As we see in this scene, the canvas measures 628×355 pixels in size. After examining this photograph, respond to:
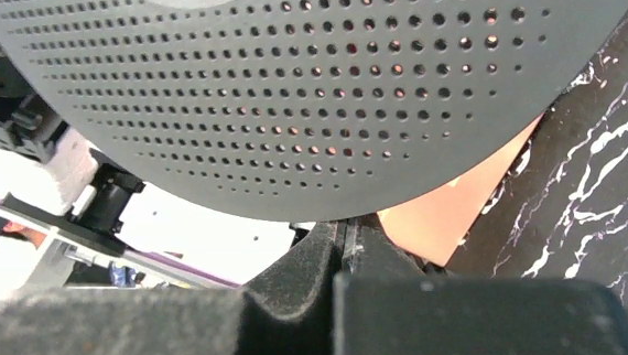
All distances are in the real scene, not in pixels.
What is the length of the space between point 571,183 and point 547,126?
8.4 centimetres

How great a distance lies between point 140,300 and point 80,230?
54.2 cm

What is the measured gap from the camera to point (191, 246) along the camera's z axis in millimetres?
513

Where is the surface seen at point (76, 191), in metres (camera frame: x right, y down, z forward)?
(-0.235, 0.013, 0.510)

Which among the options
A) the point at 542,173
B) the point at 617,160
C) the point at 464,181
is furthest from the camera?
the point at 464,181

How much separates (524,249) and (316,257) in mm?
346

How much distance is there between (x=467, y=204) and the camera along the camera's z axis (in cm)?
46.8

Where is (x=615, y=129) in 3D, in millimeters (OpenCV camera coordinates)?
(241, -38, 352)

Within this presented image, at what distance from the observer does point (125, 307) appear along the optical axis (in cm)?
3.5

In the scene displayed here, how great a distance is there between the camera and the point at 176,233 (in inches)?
20.21

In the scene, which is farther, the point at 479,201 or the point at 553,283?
the point at 479,201

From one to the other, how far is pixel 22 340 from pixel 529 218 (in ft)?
1.381

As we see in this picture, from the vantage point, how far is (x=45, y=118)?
319 mm

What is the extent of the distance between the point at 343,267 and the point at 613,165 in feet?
1.066

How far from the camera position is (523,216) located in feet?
1.344

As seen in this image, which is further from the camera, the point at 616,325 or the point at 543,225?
the point at 543,225

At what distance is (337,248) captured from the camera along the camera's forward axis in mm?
105

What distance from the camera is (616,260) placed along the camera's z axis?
0.990ft

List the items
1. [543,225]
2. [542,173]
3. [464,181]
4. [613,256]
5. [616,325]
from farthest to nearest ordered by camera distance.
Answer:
[464,181]
[542,173]
[543,225]
[613,256]
[616,325]

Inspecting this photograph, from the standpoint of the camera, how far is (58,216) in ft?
1.715

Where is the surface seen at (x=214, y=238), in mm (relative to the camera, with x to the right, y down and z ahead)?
(-98, 61, 502)

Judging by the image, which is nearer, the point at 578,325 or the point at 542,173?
the point at 578,325

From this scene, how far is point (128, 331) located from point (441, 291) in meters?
0.021
